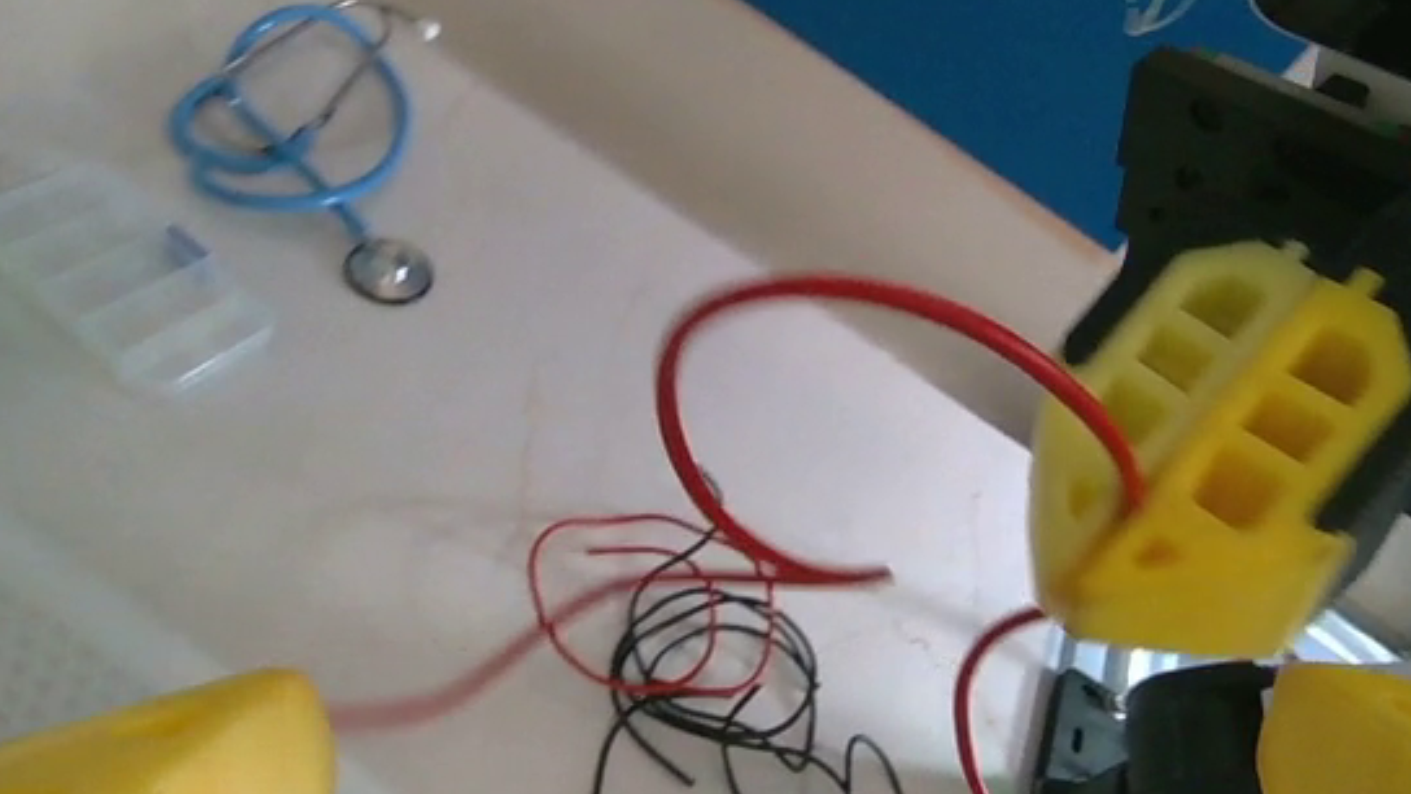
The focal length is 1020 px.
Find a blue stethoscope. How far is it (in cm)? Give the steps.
Location: (392, 271)
Edges: (189, 171), (406, 147)
Span in the image = √((406 − 189)² + (171 − 147)²) = 218 px
Physical span ≈ 11.7 cm
Distance from the camera = focal length × physical span ÷ span in the image = 1020 × 11.7 ÷ 218 = 54.7 cm
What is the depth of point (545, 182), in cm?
66.0
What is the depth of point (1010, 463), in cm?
68.8
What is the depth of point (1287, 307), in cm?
15.2
